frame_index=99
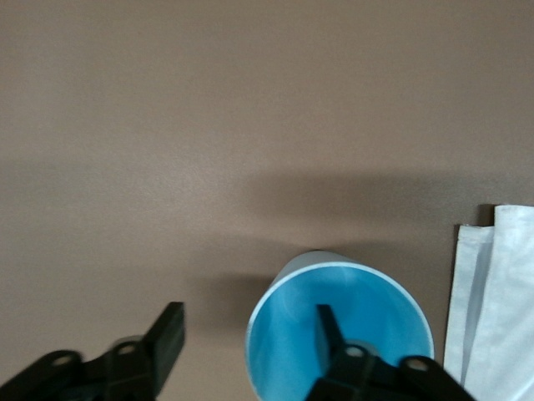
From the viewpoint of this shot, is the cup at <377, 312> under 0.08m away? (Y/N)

N

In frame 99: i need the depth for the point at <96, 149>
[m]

About 0.221m

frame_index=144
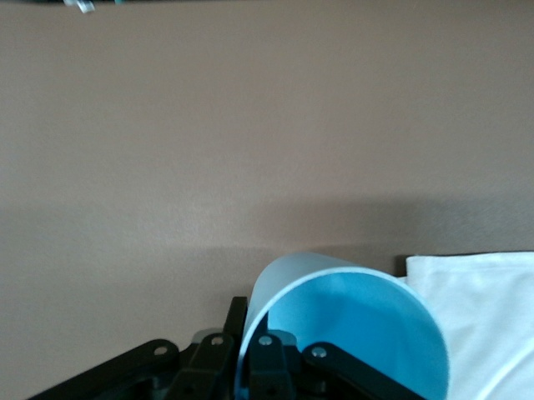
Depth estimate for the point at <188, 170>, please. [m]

About 0.236m

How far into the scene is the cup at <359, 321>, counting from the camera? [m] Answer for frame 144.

About 0.187m

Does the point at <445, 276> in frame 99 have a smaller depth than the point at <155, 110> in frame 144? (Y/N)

Y

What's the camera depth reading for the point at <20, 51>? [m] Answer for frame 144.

About 0.252m

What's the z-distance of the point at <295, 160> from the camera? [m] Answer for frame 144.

About 0.231m

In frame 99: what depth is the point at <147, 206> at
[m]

About 0.220m

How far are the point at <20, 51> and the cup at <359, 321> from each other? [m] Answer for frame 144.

About 0.318m

